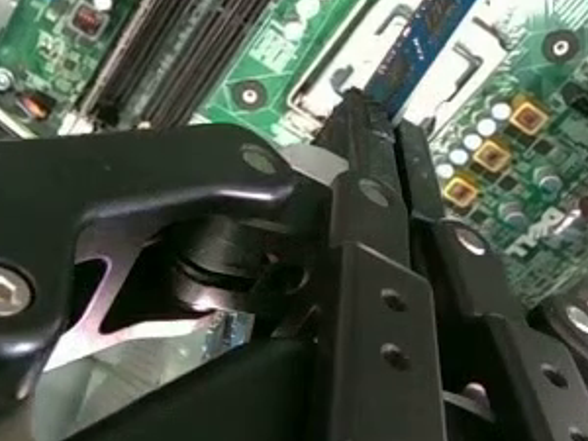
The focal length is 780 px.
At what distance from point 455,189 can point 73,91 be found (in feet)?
0.46

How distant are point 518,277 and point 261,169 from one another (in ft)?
0.71

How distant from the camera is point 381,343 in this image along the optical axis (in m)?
0.09

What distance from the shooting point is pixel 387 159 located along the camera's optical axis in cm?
14.5

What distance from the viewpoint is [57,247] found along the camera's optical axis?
0.08m

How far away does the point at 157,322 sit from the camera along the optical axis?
110mm

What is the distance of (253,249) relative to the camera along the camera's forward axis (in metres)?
0.12

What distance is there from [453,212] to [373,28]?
0.08 m

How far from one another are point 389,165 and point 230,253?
0.04m

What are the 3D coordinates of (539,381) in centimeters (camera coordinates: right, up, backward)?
(3.0, -1.9, -9.3)

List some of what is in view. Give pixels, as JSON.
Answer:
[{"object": "CPU socket", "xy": [455, 67]}]

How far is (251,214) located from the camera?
115mm

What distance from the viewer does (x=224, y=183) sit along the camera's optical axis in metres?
0.11

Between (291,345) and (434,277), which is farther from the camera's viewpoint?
(434,277)

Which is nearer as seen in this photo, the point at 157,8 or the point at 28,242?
the point at 28,242

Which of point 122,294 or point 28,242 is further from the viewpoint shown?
point 122,294

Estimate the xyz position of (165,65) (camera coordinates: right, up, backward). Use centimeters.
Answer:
(-4.2, 5.1, -25.6)

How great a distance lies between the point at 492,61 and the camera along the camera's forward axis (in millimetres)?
252
